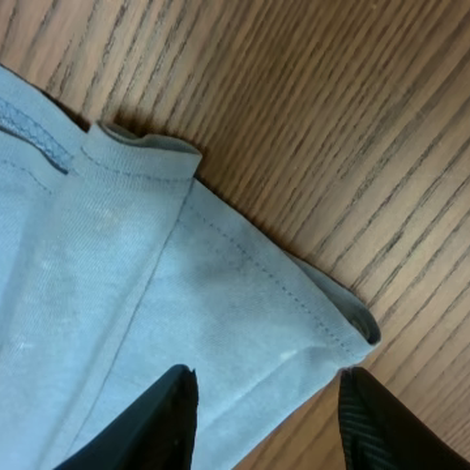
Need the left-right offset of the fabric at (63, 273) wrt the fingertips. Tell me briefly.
The left/right gap between the gripper fingers and the fabric at (63, 273) measures 3 inches left.
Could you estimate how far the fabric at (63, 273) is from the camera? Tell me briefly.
The fabric at (63, 273) sits 6 inches from the camera.
